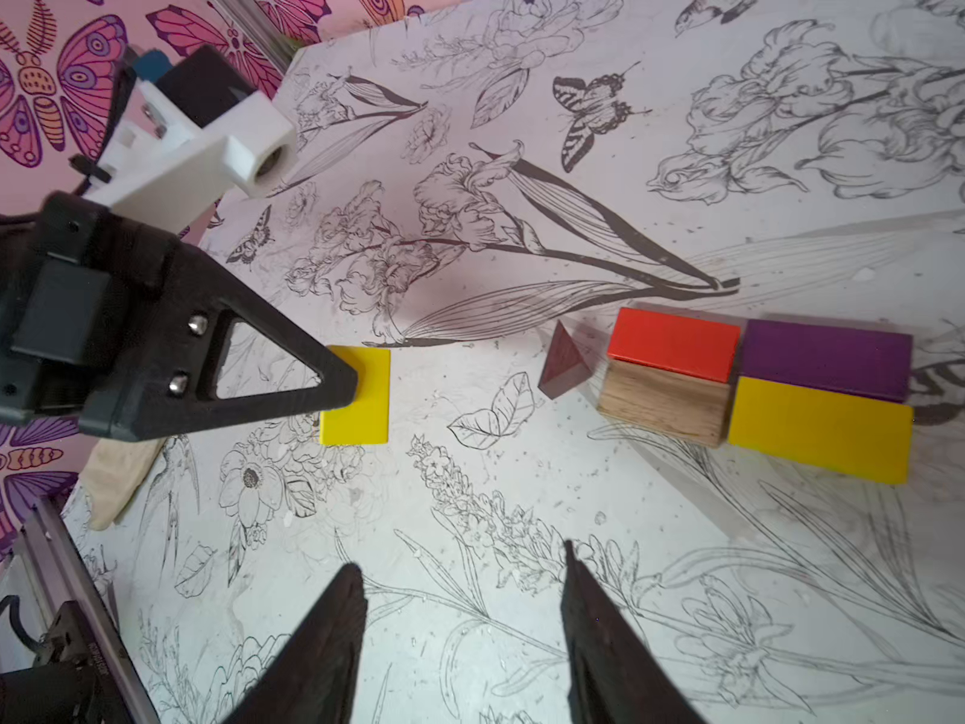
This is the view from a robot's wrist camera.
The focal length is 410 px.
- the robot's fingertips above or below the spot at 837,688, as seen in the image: above
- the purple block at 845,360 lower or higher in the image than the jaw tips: higher
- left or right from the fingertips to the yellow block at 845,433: right
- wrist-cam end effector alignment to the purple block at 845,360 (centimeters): right by 17 and up by 0
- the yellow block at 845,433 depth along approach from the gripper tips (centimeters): 8
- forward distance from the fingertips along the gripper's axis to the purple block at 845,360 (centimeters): 10
